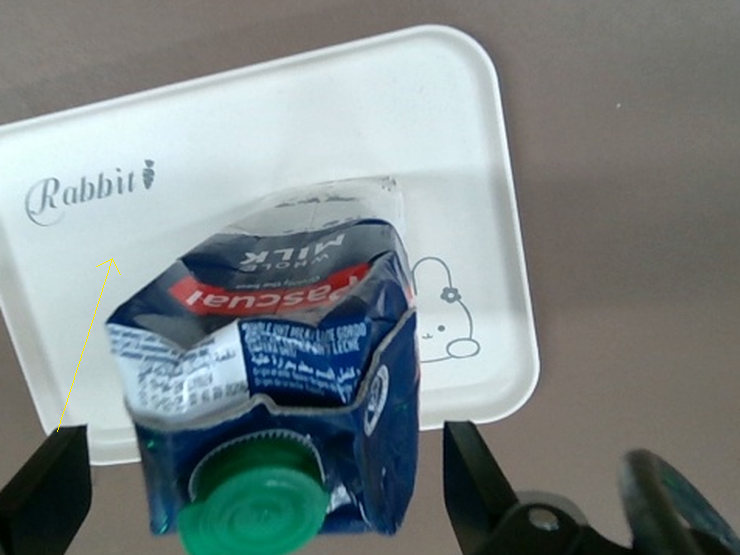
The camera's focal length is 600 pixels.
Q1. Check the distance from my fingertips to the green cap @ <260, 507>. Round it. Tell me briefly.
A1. Roughly 3 centimetres.

